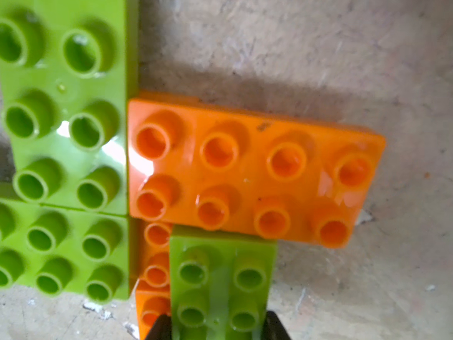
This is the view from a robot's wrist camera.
**Which direction, right or left, takes the gripper closer to the green brick at [6, 240]?**
Left

**Picture-wise, does getting the green brick at [6, 240] to the orange plate at [267, 176] require moving it down or up?**
Up

**which direction should the gripper slide sideways so it gets farther from the orange plate at [267, 176]?**
Left

